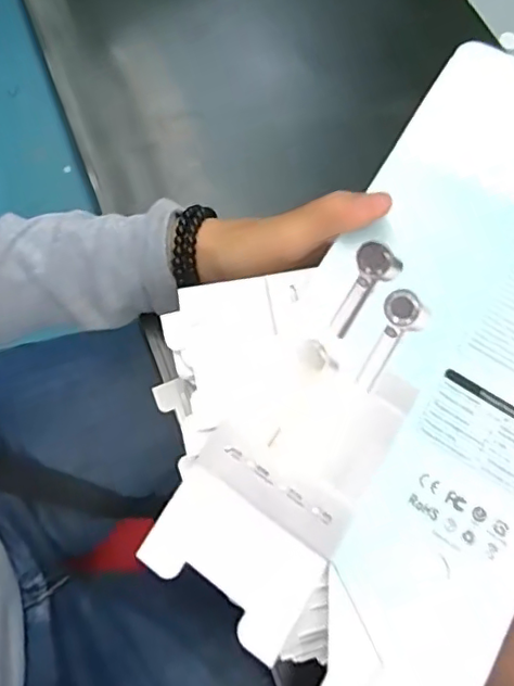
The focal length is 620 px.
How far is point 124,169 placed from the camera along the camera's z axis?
0.404m

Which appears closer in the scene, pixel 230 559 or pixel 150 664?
pixel 230 559

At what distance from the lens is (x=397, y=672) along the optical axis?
235 millimetres

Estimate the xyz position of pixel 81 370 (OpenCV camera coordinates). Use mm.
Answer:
(-141, 17, 501)

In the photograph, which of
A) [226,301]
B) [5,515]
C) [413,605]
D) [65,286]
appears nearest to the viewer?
[413,605]

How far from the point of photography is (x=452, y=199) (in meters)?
0.268

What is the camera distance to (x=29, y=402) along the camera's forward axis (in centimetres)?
49.2

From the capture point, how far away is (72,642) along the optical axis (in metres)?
0.467

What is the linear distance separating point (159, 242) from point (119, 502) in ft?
0.954

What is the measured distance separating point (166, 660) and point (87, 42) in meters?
0.477

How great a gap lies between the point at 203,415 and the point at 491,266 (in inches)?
5.22

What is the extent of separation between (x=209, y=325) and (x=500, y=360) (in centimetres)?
11.5

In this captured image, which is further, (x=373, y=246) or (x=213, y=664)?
(x=213, y=664)

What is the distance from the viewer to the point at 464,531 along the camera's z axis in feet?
0.798

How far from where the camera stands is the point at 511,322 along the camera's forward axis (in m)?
0.257

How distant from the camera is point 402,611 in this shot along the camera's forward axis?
0.238m

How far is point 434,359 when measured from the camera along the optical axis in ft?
0.836

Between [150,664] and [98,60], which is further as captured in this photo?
[150,664]

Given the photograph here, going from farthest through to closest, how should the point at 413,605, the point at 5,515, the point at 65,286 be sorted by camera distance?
the point at 5,515, the point at 65,286, the point at 413,605

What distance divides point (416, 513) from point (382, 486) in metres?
0.014

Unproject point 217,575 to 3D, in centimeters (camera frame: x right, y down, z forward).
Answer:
(-1.5, 7.7, 24.1)

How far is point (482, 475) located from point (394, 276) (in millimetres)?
79

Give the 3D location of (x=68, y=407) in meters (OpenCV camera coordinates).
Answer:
(-0.146, 0.044, 0.490)
